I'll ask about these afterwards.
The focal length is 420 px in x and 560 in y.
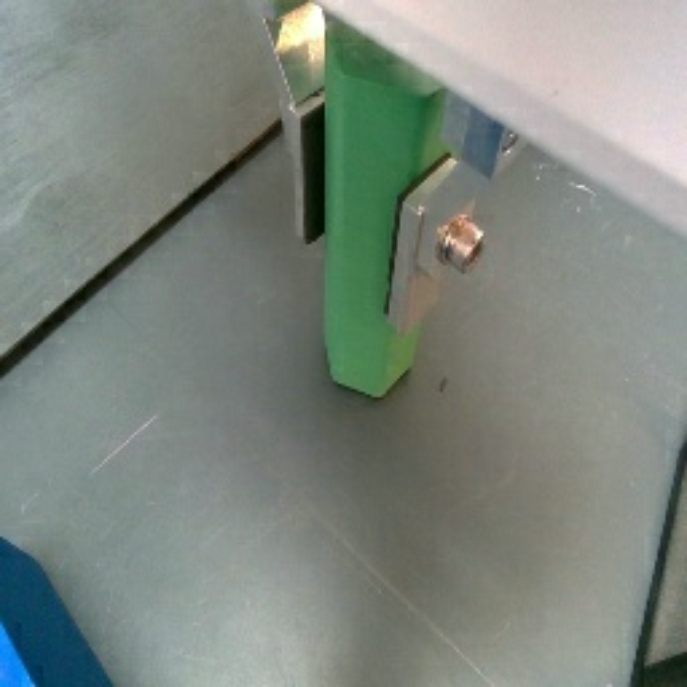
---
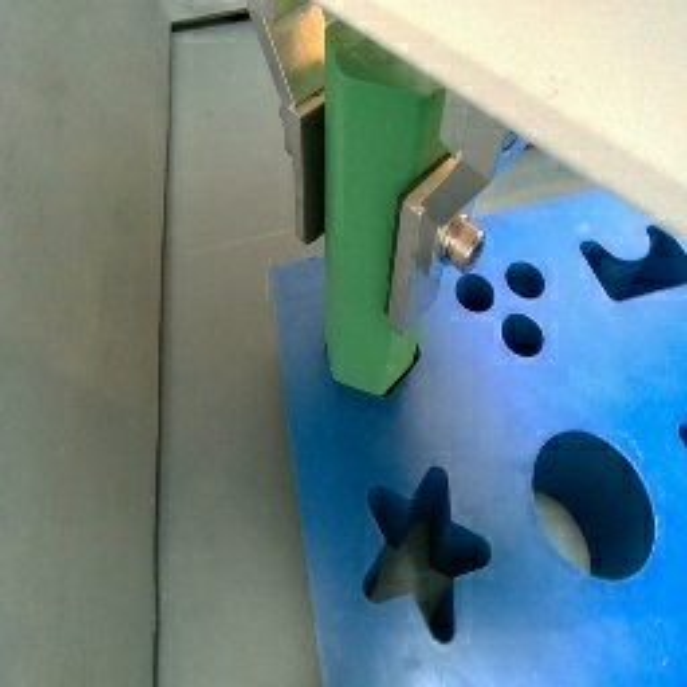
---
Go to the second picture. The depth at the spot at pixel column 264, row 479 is 0.22 m.
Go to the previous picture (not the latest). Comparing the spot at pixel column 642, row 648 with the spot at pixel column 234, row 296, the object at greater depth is the spot at pixel column 234, row 296.
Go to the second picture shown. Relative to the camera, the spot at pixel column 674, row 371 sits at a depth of 0.18 m.
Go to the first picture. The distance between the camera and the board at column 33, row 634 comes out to 0.11 m.
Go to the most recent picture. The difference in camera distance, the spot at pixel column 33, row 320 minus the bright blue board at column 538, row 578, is 0.05 m.
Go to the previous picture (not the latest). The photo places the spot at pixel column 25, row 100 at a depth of 0.19 m.
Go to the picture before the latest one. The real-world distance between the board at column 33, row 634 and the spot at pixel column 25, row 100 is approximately 0.18 m.
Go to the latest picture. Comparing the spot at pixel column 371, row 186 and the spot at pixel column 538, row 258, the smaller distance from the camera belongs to the spot at pixel column 371, row 186.
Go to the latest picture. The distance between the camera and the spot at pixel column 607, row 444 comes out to 0.17 m.
